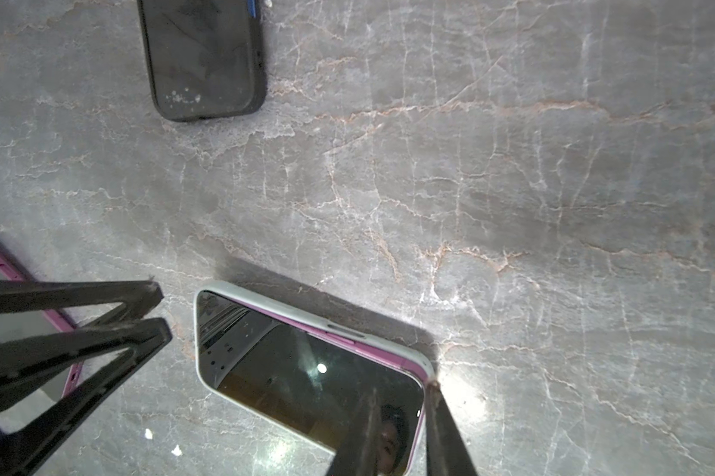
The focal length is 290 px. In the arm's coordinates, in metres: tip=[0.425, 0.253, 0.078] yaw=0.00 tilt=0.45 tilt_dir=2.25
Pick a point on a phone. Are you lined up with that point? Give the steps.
Phone: pixel (290, 365)
Spot straight below the gripper: (431, 326)
Offset right in the image ≈ -0.084 m
Offset up in the image ≈ -0.030 m
Image right, in the arm's axes = (cos(yaw), sin(yaw)) = (cos(0.00), sin(0.00)) = (1.000, 0.000)
Image up, in the arm's axes = (-sin(yaw), cos(yaw)) = (0.000, 1.000)
Move = offset right × image right + offset up × image up = -0.084 × (1.000, 0.000) + (-0.030) × (0.000, 1.000) = (-0.084, -0.030) m
Target = tip + move = (0.425, 0.253) + (-0.084, -0.030) = (0.341, 0.223) m
Length of the move = √((-0.084)² + (-0.030)²) = 0.089 m
Lined up (within 0.02 m)? 0.089 ≥ 0.02, so no
